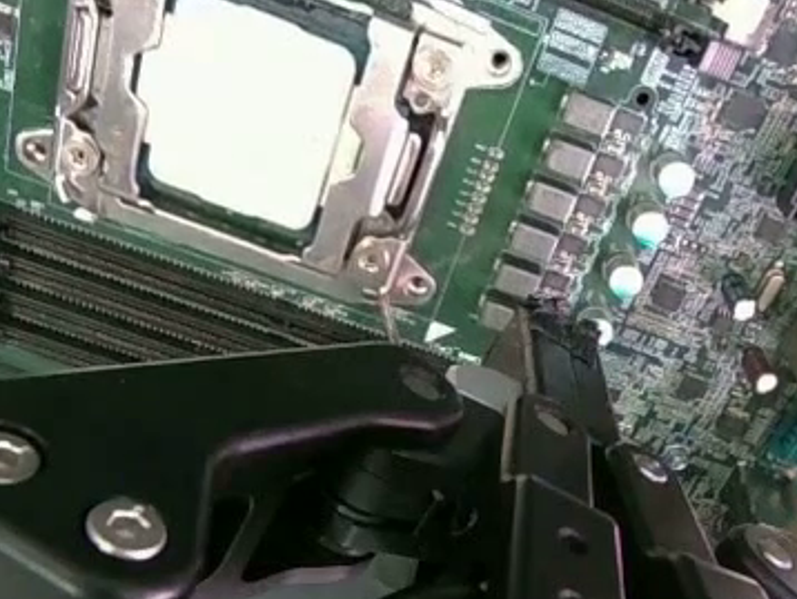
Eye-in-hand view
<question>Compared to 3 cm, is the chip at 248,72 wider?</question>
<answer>Yes</answer>
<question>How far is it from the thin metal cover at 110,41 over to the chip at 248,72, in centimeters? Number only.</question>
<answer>3.0</answer>
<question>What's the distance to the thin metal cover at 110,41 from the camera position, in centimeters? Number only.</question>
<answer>18.4</answer>
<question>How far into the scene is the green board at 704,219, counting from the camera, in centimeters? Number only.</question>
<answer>20.5</answer>
